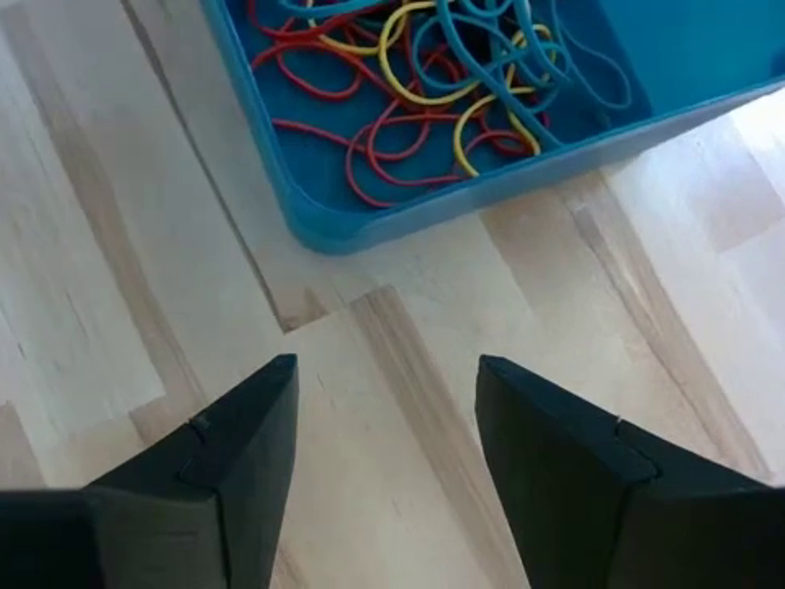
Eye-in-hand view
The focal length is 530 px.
Is the teal-blue bin located at (707,54) beyond where the jaws end up after a 290 mm advance along their pointing direction?
A) Yes
B) No
=> B
What horizontal-and-vertical displacement aligns the gripper with the teal-blue bin located at (707,54)?
A) 135 mm left, 72 mm up
B) 135 mm right, 72 mm up
C) 135 mm left, 72 mm down
D) 135 mm right, 72 mm down
=> B
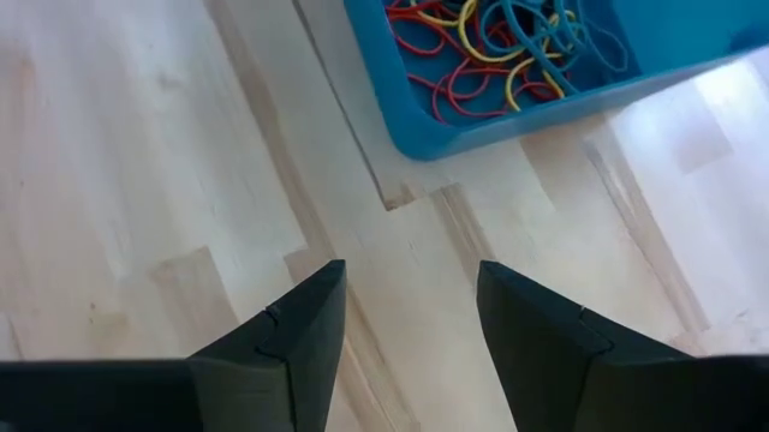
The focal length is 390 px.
Is the teal-blue bin located at (679,35) beyond where the jaws end up after a 400 mm advance along their pointing direction?
A) Yes
B) No
=> B
What horizontal-and-vertical displacement aligns the gripper with the teal-blue bin located at (679,35)?
A) 165 mm right, 76 mm down
B) 165 mm left, 76 mm up
C) 165 mm right, 76 mm up
D) 165 mm left, 76 mm down
=> C
